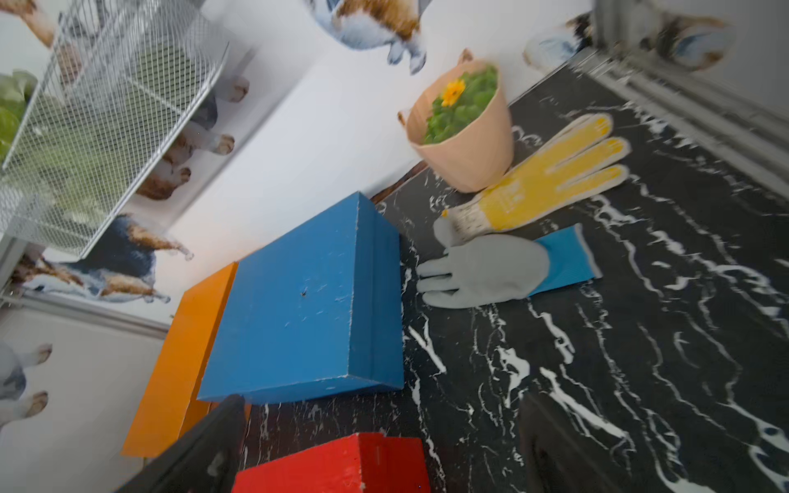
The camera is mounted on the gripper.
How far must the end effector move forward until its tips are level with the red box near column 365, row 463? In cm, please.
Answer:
7.7
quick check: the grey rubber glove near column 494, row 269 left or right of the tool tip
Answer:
right
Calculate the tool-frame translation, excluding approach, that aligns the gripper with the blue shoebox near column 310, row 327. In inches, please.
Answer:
left 3.8, down 6.1
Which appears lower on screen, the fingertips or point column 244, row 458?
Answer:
point column 244, row 458
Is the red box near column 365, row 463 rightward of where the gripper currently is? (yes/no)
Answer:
no
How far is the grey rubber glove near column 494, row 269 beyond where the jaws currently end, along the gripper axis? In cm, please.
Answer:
22.9
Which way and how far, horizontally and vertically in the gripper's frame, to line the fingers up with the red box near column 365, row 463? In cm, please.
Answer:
left 1.7, down 17.8
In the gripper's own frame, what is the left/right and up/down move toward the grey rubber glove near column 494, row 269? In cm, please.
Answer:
right 13.2, down 8.3
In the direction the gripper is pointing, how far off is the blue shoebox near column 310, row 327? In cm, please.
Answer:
21.2
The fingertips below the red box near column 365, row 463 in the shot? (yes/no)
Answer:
no
